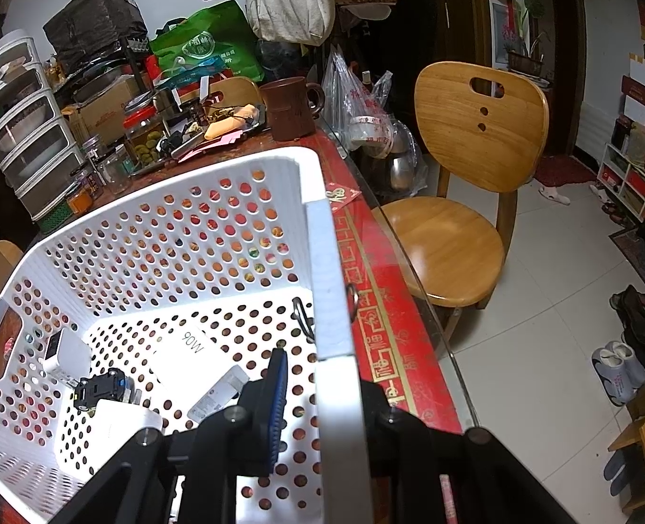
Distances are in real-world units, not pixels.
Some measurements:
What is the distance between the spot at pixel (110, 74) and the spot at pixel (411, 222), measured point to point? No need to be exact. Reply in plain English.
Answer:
Estimated: 120 centimeters.
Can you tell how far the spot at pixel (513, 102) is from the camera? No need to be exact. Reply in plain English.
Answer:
Depth: 53 centimeters.
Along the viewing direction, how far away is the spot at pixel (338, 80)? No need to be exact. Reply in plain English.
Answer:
Approximately 72 centimeters.
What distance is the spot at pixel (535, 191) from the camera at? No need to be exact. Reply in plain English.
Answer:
Somewhere near 155 centimeters.
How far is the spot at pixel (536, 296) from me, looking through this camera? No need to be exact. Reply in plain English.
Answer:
Roughly 103 centimeters.
